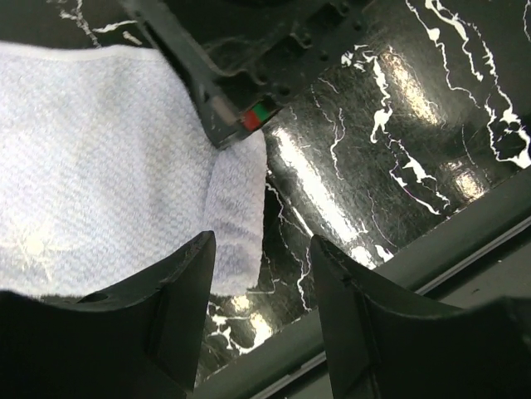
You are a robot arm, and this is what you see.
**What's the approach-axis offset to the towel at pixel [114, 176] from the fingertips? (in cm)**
5.6 centimeters.

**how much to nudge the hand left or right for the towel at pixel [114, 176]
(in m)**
It's 0.091 meters to the left.

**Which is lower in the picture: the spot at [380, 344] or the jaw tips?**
The spot at [380, 344] is lower in the picture.

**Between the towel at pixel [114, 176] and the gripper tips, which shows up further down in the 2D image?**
In the 2D image, the gripper tips appear further down.

